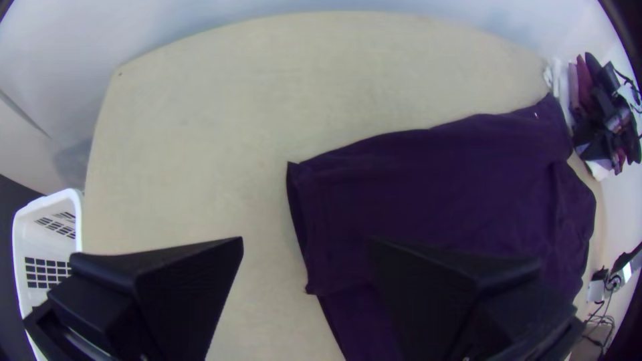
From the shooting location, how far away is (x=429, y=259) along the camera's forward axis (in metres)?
0.062

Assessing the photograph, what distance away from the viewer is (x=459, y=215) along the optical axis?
0.638 feet

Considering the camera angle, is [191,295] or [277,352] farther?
[277,352]

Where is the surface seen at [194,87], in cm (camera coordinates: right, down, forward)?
(-14.3, -12.6, 25.7)

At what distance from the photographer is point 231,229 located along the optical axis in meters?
0.206

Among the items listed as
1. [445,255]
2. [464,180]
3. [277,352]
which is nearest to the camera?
[445,255]

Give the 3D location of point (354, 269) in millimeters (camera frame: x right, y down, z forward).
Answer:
(42, 72, 185)

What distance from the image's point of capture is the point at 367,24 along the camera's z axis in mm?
295

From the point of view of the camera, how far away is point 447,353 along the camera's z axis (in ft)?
0.150

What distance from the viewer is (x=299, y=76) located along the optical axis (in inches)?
10.16

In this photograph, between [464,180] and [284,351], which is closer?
[284,351]

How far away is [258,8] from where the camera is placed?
0.298m

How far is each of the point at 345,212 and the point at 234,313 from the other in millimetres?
138

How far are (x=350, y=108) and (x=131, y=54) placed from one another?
0.405m

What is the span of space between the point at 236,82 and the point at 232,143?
8.7 cm

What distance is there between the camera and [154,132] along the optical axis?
0.785 ft

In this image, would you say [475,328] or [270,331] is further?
[270,331]

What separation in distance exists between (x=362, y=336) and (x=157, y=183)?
0.858ft

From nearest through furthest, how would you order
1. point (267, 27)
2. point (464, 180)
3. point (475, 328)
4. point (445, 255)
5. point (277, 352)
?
point (475, 328), point (445, 255), point (277, 352), point (464, 180), point (267, 27)

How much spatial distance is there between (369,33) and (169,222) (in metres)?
0.369

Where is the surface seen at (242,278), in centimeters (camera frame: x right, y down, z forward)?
(-5.7, 8.5, 19.3)

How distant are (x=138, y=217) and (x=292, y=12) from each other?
1.245 feet

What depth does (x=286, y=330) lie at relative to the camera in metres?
0.178
